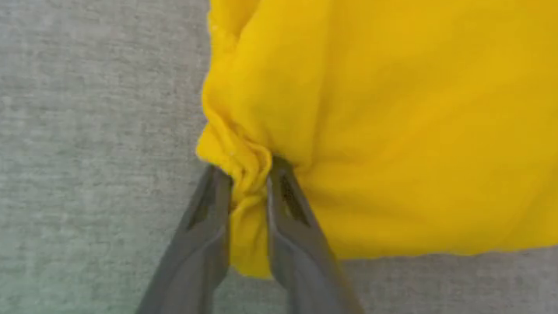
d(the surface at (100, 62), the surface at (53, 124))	1.9 centimetres.
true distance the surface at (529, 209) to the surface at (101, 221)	10.8 centimetres.
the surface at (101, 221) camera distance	8.8 centimetres.
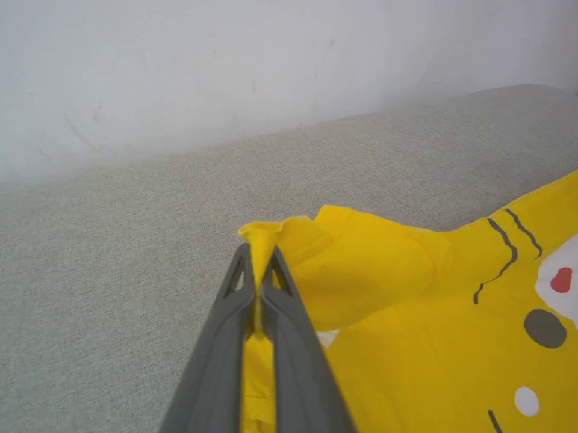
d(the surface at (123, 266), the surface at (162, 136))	26.7 centimetres.
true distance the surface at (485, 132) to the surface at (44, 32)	53.6 centimetres.
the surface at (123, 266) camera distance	24.7 centimetres.
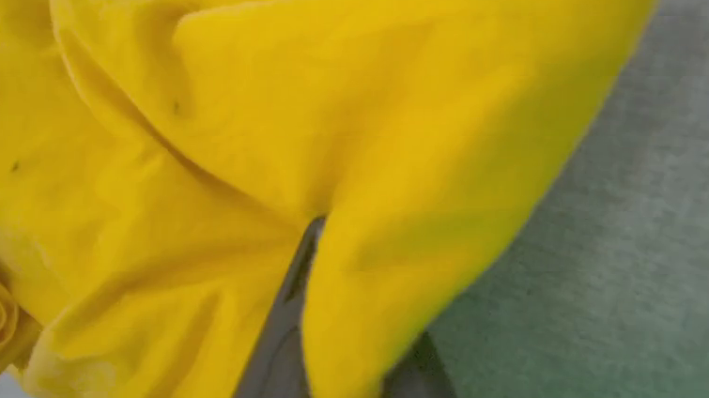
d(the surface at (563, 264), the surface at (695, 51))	4.4 centimetres.
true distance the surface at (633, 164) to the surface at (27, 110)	14.7 centimetres.
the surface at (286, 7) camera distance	9.6 centimetres.
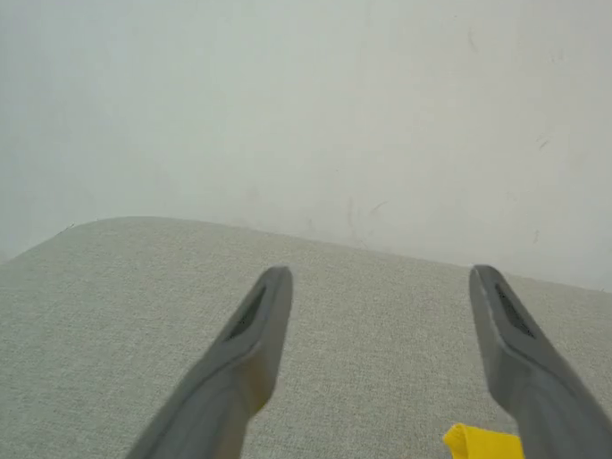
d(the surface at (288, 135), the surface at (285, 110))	3.4 centimetres.
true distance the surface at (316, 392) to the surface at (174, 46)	47.7 centimetres.
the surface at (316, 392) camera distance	27.9 centimetres.
